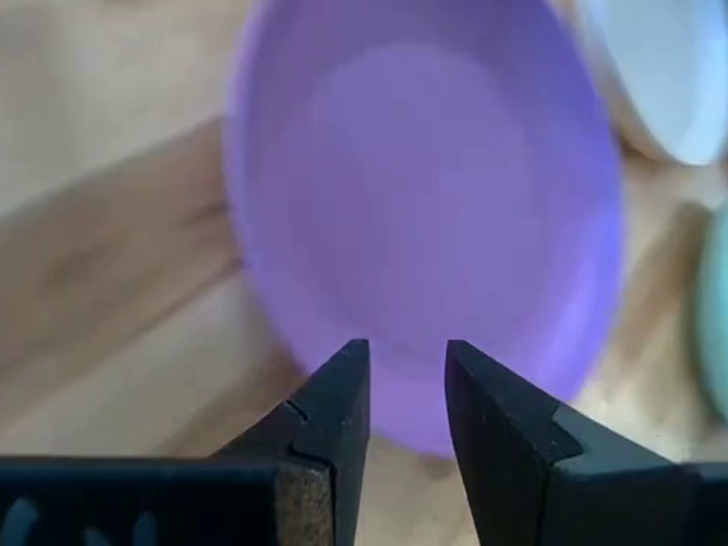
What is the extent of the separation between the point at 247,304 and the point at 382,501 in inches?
3.57

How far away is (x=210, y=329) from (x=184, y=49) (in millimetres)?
86

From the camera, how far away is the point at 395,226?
193 mm

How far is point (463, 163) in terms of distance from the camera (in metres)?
0.216

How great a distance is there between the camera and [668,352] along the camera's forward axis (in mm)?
316

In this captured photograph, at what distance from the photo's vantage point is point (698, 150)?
0.324m

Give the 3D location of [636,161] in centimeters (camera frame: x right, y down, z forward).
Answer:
(17.2, -7.0, 30.6)

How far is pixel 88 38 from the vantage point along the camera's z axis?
0.136m

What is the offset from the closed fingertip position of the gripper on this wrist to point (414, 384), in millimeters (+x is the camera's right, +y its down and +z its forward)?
(8, 22, 74)

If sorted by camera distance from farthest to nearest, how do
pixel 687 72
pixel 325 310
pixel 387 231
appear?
pixel 687 72, pixel 387 231, pixel 325 310

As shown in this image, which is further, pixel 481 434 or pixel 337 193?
pixel 337 193

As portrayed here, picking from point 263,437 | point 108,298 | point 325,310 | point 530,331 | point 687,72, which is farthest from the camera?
point 687,72

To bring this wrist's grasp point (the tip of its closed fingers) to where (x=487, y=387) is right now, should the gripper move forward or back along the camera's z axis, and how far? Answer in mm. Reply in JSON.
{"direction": "back", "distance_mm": 29}

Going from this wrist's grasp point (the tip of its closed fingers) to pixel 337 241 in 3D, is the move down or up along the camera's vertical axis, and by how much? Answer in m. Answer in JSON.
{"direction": "up", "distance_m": 0.031}

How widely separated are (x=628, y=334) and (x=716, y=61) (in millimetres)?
226

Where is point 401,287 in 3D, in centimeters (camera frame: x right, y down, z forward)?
(1.5, 0.6, 19.3)

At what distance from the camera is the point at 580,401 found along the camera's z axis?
10.08 inches

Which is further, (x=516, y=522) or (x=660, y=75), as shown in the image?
(x=660, y=75)

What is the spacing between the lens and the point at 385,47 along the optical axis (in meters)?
0.192

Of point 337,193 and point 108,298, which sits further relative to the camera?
point 337,193

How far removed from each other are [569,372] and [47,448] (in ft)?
0.628

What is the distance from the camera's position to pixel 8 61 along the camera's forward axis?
12.5cm

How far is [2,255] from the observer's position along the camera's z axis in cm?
12.2

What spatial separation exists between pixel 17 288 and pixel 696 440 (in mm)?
395

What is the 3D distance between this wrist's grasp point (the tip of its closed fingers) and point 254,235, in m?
0.061

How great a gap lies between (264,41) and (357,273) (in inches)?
3.22

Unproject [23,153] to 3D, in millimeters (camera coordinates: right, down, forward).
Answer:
(-87, -30, 126)
